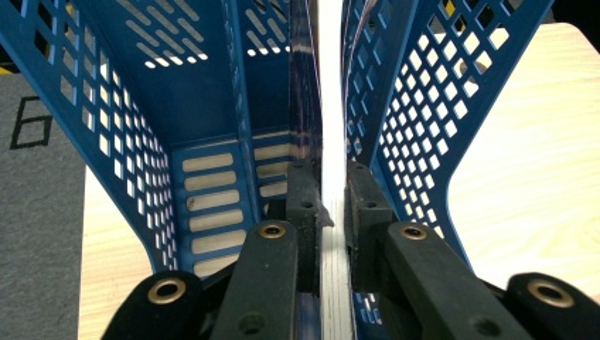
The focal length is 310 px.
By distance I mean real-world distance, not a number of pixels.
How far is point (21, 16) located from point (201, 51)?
13.6cm

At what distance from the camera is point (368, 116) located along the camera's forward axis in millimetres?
210

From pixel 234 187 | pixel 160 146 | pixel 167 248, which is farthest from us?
pixel 234 187

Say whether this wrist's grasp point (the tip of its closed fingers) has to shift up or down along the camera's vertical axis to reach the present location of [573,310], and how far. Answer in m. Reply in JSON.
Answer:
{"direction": "down", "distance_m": 0.017}

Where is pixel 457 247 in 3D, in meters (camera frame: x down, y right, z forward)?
(0.068, 0.139, 0.269)

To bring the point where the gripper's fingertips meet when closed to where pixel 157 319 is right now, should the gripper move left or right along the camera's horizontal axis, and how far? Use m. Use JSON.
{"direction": "left", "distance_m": 0.034}

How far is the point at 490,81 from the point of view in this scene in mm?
205

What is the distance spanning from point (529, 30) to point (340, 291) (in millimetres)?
190

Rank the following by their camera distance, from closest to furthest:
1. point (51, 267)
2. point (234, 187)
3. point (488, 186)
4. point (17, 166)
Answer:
1. point (234, 187)
2. point (488, 186)
3. point (51, 267)
4. point (17, 166)

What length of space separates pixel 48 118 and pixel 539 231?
134.1 centimetres

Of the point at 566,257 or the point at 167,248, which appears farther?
the point at 566,257

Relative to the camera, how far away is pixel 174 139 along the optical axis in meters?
0.352

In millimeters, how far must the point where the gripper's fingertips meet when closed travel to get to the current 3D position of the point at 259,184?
255

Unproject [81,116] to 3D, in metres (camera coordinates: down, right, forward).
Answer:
(-0.027, -0.111, 0.155)

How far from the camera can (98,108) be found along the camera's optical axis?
0.177 meters

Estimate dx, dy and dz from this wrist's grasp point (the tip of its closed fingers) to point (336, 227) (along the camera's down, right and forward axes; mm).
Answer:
(9, 1, -25)

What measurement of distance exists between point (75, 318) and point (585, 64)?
1.239 metres

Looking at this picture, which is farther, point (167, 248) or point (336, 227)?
point (167, 248)

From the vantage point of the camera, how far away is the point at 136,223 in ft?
0.675

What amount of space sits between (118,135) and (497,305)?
8.65 inches

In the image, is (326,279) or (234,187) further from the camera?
(234,187)

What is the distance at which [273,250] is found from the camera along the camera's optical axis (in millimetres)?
67

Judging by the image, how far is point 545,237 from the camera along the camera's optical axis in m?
0.371

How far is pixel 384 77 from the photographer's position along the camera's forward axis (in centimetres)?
17.9

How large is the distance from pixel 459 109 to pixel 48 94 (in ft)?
0.856

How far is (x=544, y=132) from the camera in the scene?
43.9 centimetres

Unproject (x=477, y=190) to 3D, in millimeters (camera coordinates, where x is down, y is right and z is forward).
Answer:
(26, 226, 388)
